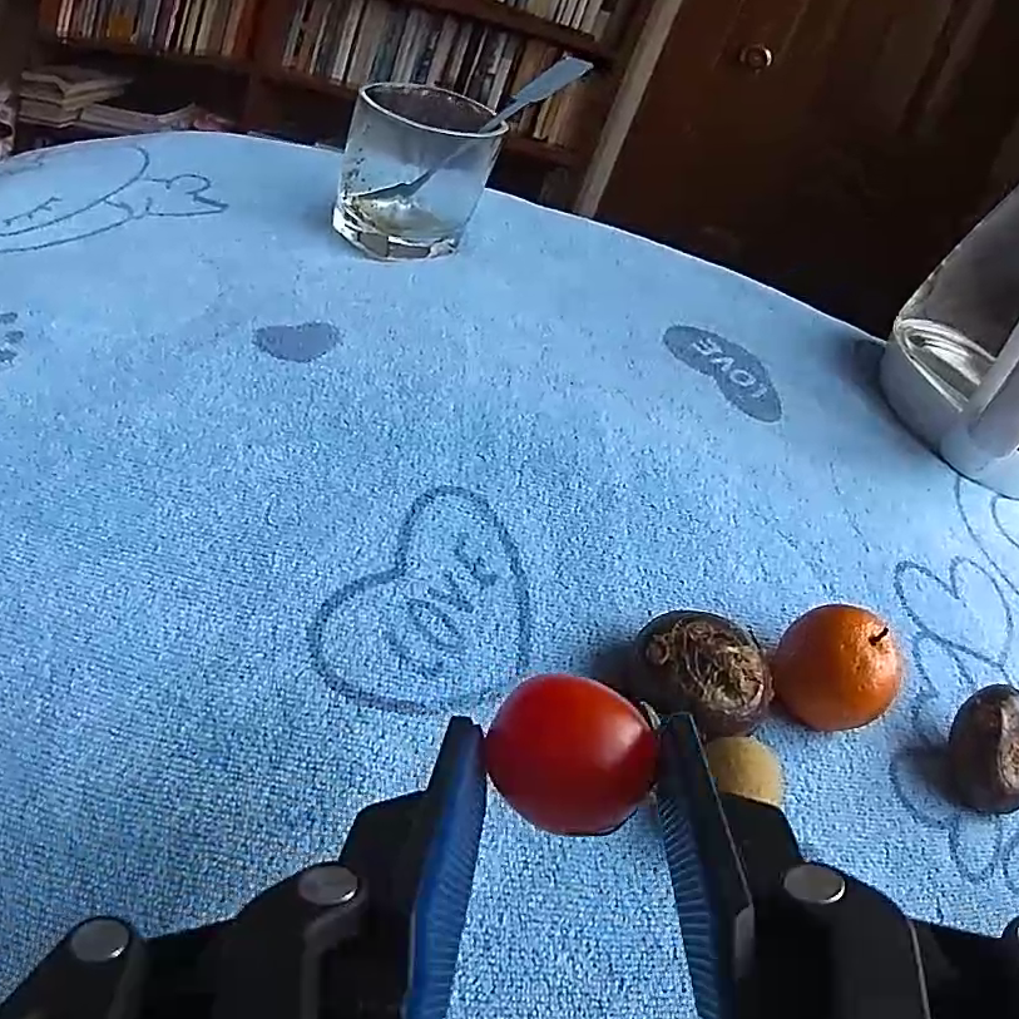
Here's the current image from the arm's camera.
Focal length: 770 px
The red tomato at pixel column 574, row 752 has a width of 0.027 meters.
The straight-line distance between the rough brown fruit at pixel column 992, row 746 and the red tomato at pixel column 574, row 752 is 0.170 meters.
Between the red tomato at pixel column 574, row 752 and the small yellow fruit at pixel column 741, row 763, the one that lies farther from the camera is the small yellow fruit.
